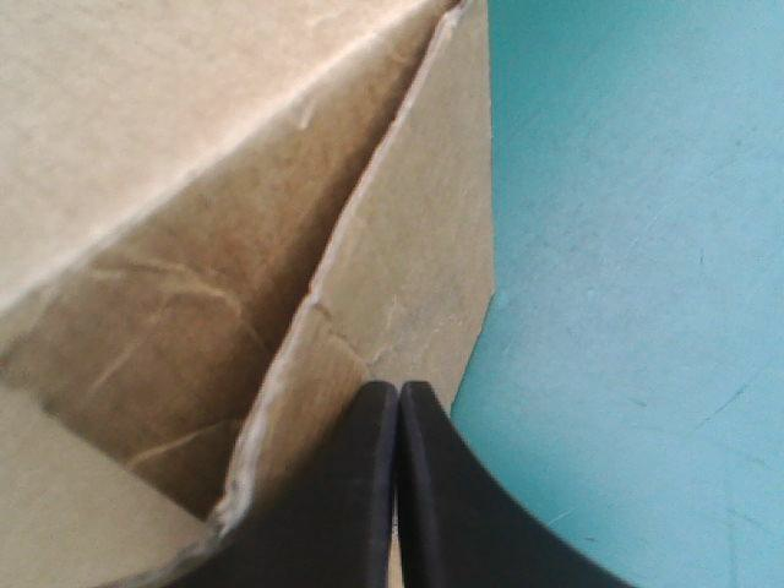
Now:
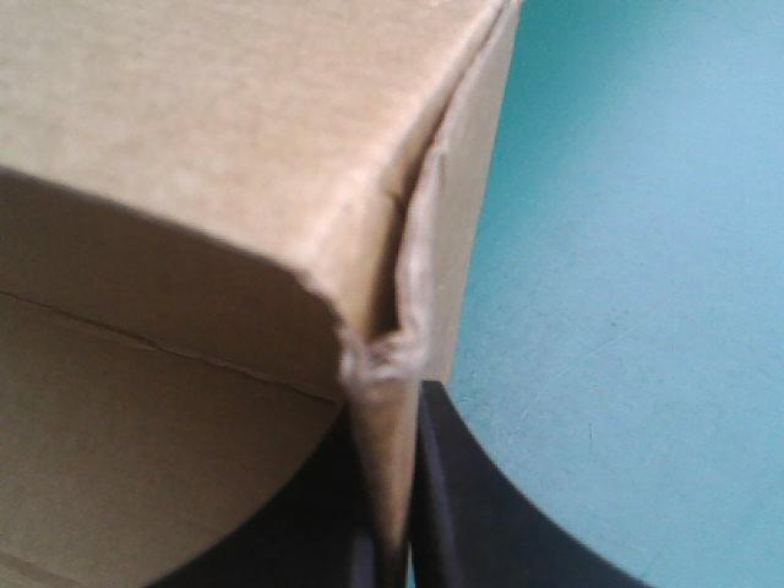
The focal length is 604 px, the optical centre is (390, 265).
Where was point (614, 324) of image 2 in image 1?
[739, 143]
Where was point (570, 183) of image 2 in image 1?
out of view
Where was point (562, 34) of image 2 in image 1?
out of view
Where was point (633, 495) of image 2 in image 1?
[743, 314]
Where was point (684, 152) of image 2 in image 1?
out of view
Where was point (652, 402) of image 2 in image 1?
[773, 223]
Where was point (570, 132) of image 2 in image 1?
out of view
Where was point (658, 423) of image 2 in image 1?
[777, 244]
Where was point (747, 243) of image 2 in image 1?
out of view
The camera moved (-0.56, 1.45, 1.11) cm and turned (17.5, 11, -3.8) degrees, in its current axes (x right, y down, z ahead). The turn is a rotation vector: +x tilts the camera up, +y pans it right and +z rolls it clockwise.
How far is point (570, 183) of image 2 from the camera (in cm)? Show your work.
In image 1: out of view, so can't triangulate
Depth ≈ 33.3 cm
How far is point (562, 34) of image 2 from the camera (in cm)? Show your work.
In image 1: out of view, so can't triangulate
Depth ≈ 40.0 cm
